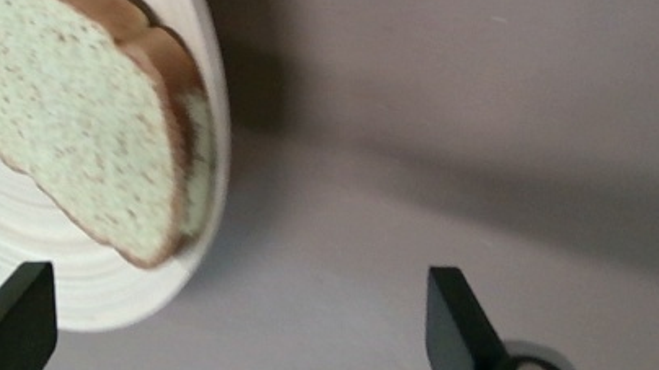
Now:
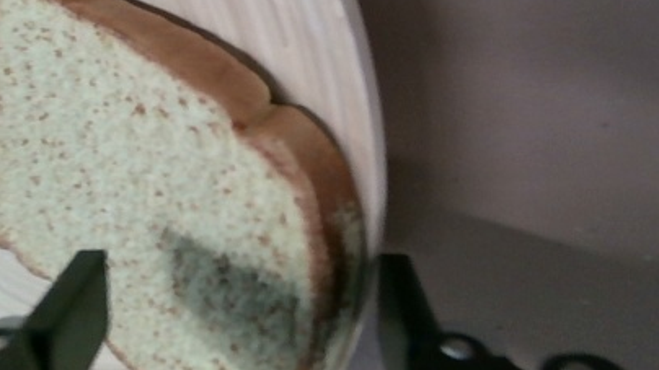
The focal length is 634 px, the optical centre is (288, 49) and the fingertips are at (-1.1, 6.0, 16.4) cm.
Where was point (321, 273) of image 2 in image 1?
[174, 135]
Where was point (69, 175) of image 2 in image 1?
[26, 91]
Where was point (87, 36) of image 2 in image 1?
out of view
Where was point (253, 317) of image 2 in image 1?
[143, 173]
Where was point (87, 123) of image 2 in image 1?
[32, 51]
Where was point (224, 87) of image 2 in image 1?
[109, 16]
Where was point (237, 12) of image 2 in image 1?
out of view
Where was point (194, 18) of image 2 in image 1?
out of view
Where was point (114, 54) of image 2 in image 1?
[42, 0]
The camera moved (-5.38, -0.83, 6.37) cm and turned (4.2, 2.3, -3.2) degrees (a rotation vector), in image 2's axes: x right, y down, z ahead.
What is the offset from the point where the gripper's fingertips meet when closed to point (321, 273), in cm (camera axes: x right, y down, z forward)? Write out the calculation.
In image 1: (174, 135)
Lens distortion: small
With the camera's turn undone = (174, 135) rotated by (-4.2, -2.3, 3.2) degrees = (140, 176)
Disparity in x = 140 - 321 = -181 px
Pixels from centre = 140 - 288 = -148 px
Depth = (focal length × move right - pixels from centre × move ahead) / disparity = (634 × (-5.38) - (-148) × 6.37) / (-181) = (-3410.92 - (-942.76)) / (-181) = -2468.16 / (-181) = 13.6 cm
Right of the camera = (x - centre x) × depth / focal length = (321 - 288) × 13.6 / 634 = 0.7 cm
Down from the camera = (y - centre y) × depth / focal length = (273 - 49) × 13.6 / 634 = 4.8 cm
Offset = (right, down, depth) - fingertips = (0.7, 4.8, 13.6) - (-1.1, 6.0, 16.4) = (1.8, -1.2, -2.8) cm
Between the fingers? maybe
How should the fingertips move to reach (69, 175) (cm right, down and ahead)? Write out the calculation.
In image 1: (26, 91)
Lens distortion: small
With the camera's turn undone = (26, 91) rotated by (-4.2, -2.3, 3.2) degrees = (-10, 123)
Disparity in x = -10 - 69 = -79 px
Pixels from centre = -10 - 288 = -298 px
Depth = (focal length × move right - pixels from centre × move ahead) / disparity = (634 × (-5.38) - (-298) × 6.37) / (-79) = (-3410.92 - (-1898.26)) / (-79) = -1512.66 / (-79) = 19.1 cm
Right of the camera = (x - centre x) × depth / focal length = (69 - 288) × 19.1 / 634 = -6.6 cm
Down from the camera = (y - centre y) × depth / focal length = (175 - 49) × 19.1 / 634 = 3.8 cm
Offset = (right, down, depth) - fingertips = (-6.6, 3.8, 19.1) - (-1.1, 6.0, 16.4) = (-5.5, -2.2, 2.7) cm
Between the fingers? no
